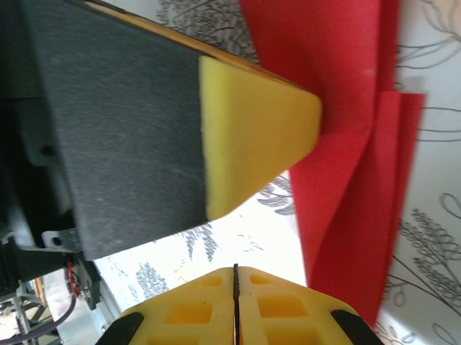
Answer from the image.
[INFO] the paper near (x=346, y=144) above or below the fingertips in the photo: above
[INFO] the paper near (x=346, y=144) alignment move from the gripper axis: 32 millimetres to the right, 45 millimetres up
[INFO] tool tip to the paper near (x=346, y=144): 55 millimetres
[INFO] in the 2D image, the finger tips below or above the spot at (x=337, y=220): below
